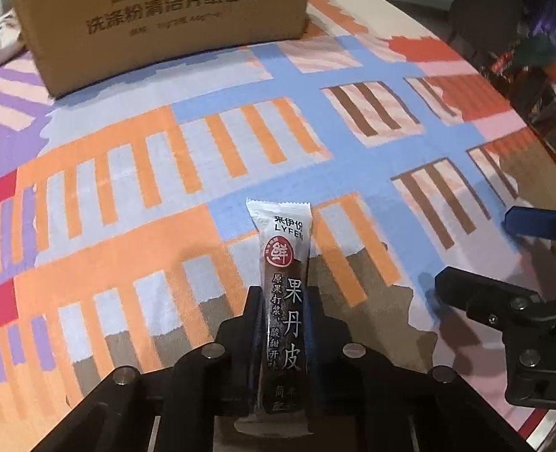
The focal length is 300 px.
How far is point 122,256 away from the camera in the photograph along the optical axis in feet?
0.44

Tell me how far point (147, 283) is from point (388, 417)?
0.385 feet

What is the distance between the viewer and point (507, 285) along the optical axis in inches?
3.55

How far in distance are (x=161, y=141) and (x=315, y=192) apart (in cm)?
9.9

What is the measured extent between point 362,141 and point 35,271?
0.712 ft

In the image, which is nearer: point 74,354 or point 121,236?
point 74,354

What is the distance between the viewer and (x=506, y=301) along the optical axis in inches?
3.30

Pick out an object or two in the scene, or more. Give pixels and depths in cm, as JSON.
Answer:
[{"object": "snack stick", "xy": [284, 302], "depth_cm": 11.4}, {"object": "patterned cloth", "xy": [142, 163], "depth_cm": 15.9}]

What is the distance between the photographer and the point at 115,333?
11.7cm

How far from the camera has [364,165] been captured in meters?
0.17

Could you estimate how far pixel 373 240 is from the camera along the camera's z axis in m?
0.15

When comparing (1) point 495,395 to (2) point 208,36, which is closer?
(1) point 495,395

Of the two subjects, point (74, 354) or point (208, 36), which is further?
point (208, 36)

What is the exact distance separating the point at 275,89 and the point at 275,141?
0.174 feet

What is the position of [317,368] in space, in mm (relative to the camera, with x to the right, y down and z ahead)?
(11, 40, 76)

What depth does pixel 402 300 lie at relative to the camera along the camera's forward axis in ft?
0.45

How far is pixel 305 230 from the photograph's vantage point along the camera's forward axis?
0.13 m

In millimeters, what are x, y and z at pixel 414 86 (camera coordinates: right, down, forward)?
(122, -125, 222)
